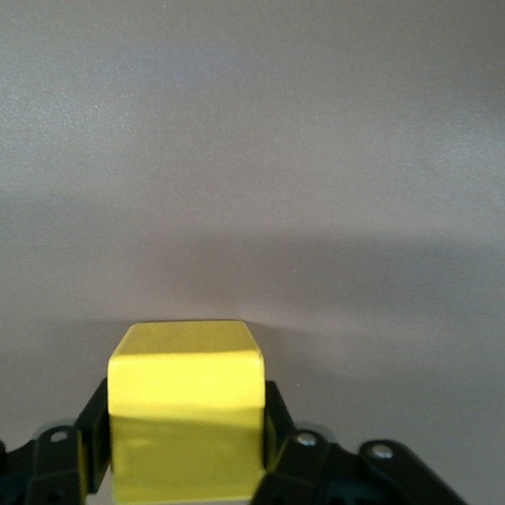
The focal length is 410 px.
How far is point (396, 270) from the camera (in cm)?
17.3
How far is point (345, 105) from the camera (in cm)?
16.3
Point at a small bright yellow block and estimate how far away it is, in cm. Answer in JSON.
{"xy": [187, 383], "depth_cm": 13.4}
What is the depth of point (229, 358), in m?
0.135
